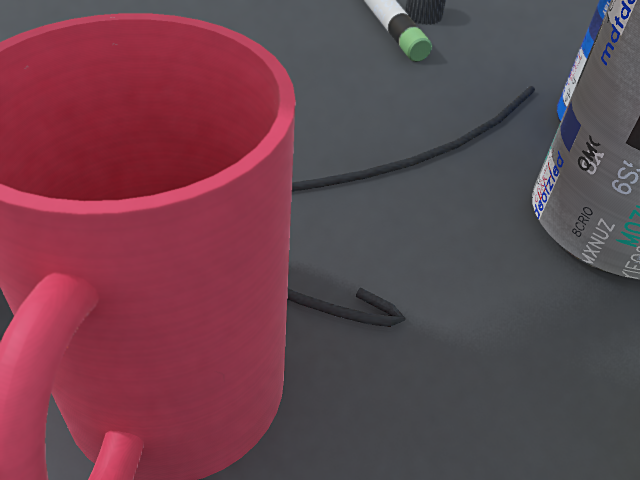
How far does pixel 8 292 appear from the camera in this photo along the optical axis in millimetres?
126

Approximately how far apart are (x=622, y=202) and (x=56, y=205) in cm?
18.8

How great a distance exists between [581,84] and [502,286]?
7.9 cm

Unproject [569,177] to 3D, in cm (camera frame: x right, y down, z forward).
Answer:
(9.3, -2.3, 23.0)

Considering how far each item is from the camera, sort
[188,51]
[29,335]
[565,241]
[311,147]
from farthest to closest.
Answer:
[311,147] → [565,241] → [188,51] → [29,335]

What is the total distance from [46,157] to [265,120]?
0.057 m

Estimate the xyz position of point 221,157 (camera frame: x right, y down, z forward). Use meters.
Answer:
(-0.027, -0.023, 0.169)

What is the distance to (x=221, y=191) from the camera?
0.349 ft

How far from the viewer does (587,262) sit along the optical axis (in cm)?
23.8

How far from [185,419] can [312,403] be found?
0.055m

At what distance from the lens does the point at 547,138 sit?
30.5 cm

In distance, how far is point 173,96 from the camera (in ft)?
0.522

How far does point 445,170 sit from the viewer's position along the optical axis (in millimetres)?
282

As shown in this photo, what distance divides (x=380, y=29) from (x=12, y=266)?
1.000 feet

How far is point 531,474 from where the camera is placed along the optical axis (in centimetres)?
18.4

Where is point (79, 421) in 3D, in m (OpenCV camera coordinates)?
(-0.061, 0.046, 0.157)

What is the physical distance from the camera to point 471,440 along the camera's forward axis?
7.50 inches

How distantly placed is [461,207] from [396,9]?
154 mm

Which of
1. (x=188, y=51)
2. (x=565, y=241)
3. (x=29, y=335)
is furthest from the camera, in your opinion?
(x=565, y=241)

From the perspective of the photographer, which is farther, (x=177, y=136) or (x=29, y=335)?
(x=177, y=136)

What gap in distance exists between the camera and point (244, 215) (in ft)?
0.378

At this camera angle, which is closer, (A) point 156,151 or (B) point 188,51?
(B) point 188,51
